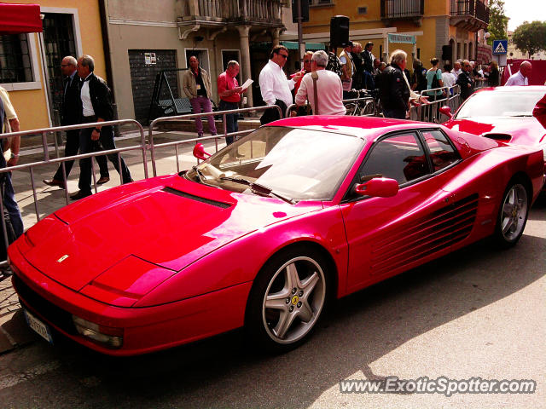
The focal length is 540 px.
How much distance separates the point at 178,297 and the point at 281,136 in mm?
1928

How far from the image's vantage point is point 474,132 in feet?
23.6

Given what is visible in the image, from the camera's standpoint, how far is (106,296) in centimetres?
271

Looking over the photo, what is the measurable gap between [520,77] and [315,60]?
6.79 meters

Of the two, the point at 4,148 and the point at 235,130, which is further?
the point at 235,130

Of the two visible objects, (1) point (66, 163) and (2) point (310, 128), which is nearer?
(2) point (310, 128)

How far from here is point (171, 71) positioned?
57.2 feet

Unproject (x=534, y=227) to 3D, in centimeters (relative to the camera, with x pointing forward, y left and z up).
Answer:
(584, -285, -25)

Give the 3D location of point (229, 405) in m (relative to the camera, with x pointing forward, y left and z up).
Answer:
(2.81, 0.23, -1.05)

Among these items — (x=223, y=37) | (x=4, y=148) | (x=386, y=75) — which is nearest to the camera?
(x=4, y=148)

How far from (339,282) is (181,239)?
43.5 inches

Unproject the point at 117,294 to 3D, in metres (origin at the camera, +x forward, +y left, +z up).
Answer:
(2.71, 0.79, -0.45)

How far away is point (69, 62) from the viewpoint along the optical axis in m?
7.87

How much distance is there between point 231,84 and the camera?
11016mm

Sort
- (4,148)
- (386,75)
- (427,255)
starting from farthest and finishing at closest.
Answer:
(386,75) > (4,148) > (427,255)

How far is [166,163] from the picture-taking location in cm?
711

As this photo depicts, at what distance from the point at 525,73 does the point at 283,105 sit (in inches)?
251

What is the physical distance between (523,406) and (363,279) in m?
1.24

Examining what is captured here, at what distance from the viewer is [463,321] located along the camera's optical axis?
12.2ft

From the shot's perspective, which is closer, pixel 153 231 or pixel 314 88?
pixel 153 231

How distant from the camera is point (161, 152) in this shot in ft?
21.6

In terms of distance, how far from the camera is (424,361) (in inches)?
126

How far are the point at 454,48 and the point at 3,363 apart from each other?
131 feet
